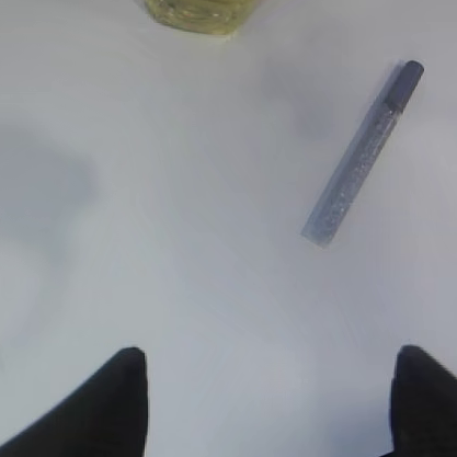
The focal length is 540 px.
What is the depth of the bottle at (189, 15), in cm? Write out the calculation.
Actual span ≈ 5.6 cm
Endpoints: (152, 15), (248, 15)
Span in pixels = 248 − 152 = 96 px
Depth = focal length × actual span ÷ span in pixels = 540 × 5.6 ÷ 96 = 31.5 cm
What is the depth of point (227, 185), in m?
0.325
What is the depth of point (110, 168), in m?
0.309
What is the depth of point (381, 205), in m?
0.349
